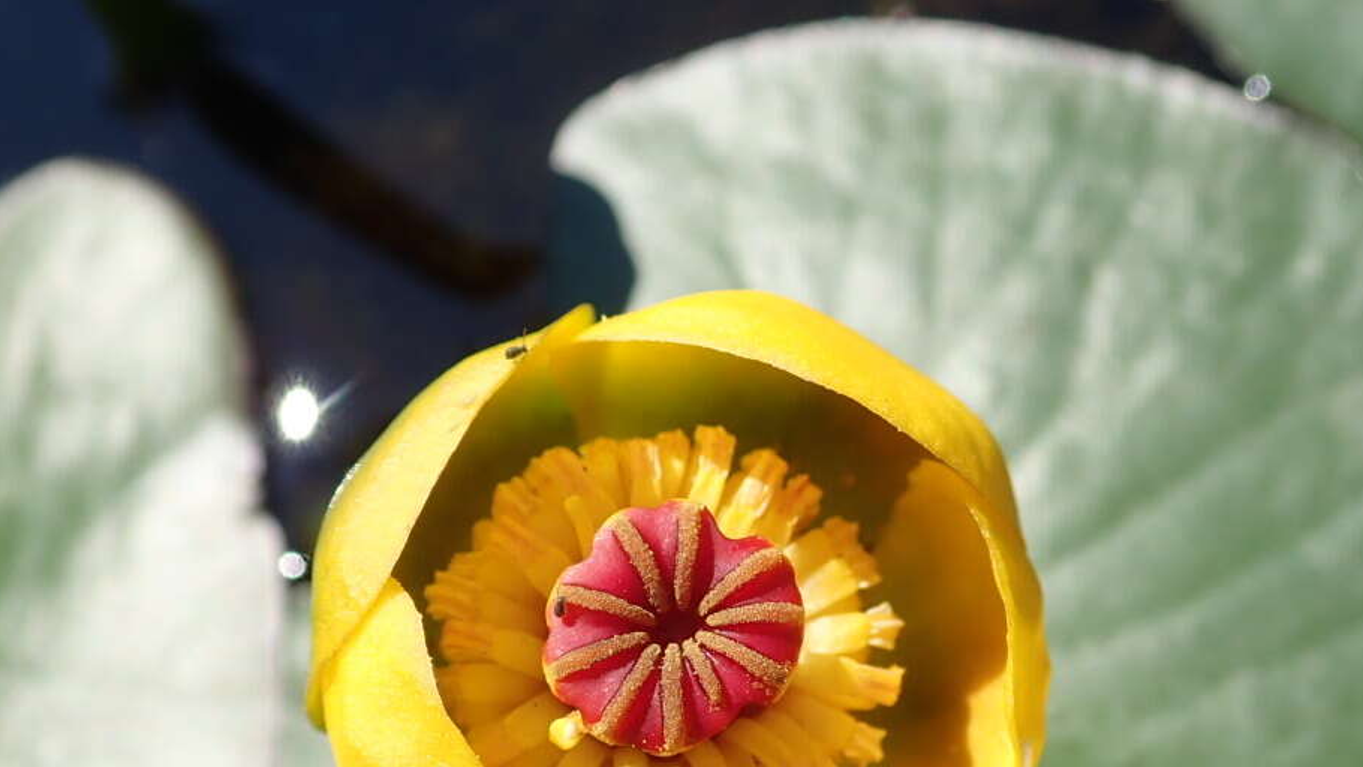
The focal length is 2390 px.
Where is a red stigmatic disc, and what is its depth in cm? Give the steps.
Location: (671, 629)
Opposite edges: (548, 683), (794, 571)
Size in the image = √((794 - 548)² + (683 - 571)²) = 270 px
Physical size ≈ 1.2 cm
Depth = focal length × physical size / size in the image = 2390 × 1.2 / 270 = 10.6 cm
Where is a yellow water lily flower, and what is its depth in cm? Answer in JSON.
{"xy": [677, 665], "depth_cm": 10.7}
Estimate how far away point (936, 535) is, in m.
0.115
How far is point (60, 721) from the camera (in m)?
0.138
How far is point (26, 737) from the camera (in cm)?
13.8
